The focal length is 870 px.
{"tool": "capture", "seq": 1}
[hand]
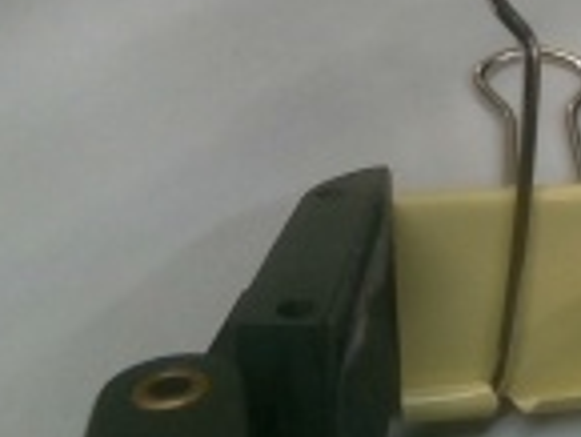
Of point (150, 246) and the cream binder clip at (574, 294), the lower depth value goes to the cream binder clip at (574, 294).
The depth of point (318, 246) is 79 mm.
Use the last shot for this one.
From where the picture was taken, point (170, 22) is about 134 mm away.
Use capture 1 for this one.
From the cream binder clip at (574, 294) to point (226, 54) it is 65 mm.
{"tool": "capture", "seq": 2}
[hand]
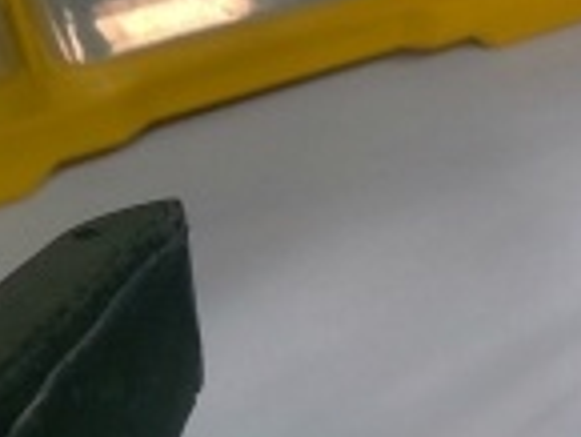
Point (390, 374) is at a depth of 195 mm.
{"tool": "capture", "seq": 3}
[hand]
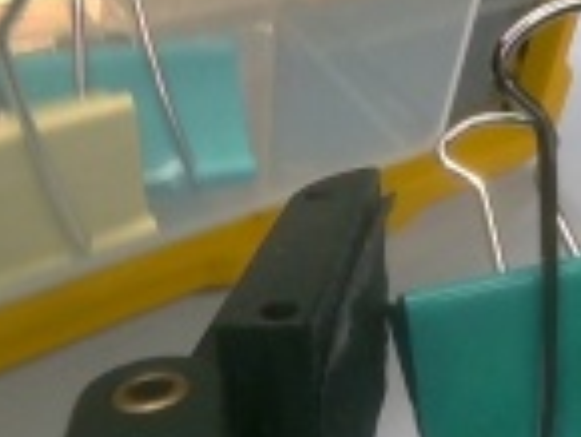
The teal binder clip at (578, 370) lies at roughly 83 mm from the camera.
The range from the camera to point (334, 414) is 77 mm.
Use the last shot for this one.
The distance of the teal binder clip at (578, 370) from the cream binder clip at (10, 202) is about 96 mm.
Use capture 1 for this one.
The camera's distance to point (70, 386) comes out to 110 mm.
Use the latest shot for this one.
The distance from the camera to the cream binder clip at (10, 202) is 146 mm.
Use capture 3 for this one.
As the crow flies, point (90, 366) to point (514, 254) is 155 mm.
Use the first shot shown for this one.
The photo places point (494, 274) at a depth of 89 mm.
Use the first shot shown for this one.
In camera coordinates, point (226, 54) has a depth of 130 mm.
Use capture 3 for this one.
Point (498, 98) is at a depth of 341 mm.
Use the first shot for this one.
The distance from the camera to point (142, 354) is 110 mm.
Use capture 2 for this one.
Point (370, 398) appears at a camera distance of 191 mm.
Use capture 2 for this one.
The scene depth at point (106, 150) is 244 mm.
